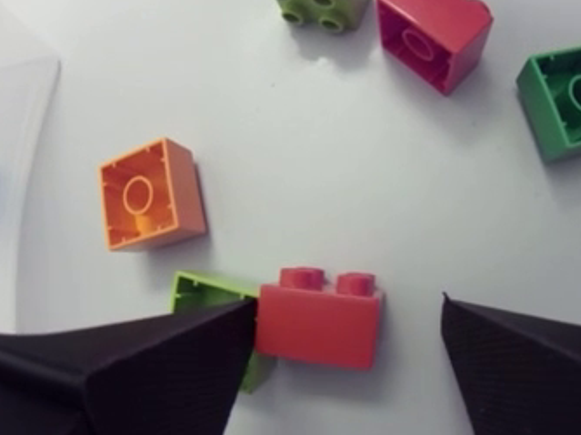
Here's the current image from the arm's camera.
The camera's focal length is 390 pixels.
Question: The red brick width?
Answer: 3.1 cm

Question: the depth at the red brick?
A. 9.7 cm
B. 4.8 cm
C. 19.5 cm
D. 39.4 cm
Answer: A

